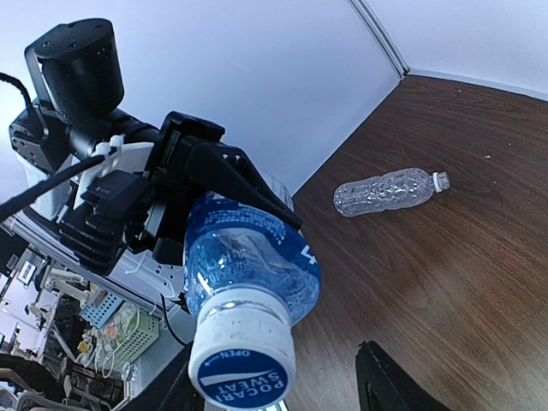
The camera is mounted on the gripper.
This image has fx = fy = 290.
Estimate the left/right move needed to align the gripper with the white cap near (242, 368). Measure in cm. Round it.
left by 1 cm
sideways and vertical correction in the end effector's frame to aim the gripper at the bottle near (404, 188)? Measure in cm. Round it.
right by 20 cm, then down by 7 cm
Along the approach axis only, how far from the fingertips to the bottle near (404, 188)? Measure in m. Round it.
0.35 m
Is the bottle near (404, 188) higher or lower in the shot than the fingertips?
higher
